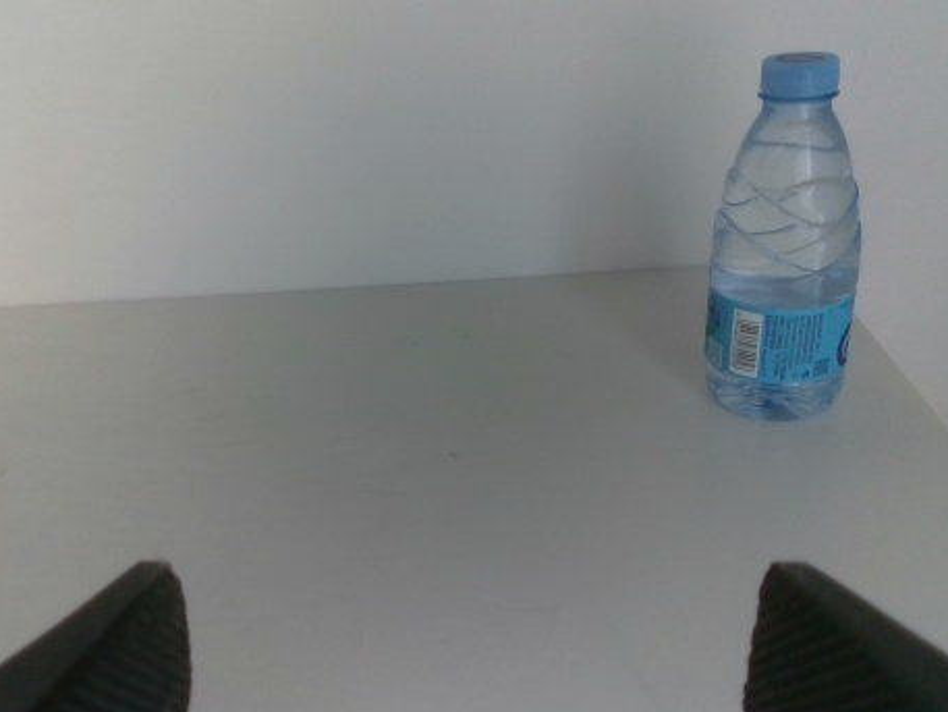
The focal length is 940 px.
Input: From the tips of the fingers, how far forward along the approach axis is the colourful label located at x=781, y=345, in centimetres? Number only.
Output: 30.1
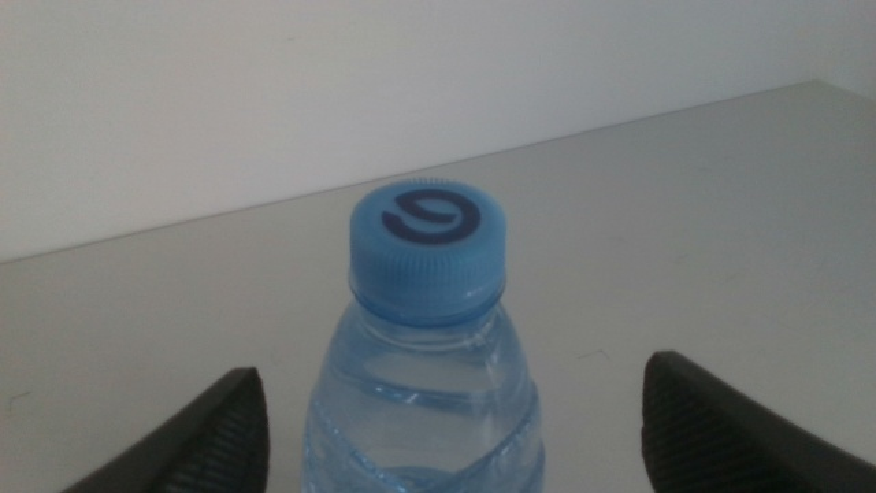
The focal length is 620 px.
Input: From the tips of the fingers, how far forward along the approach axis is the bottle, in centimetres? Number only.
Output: 12.0
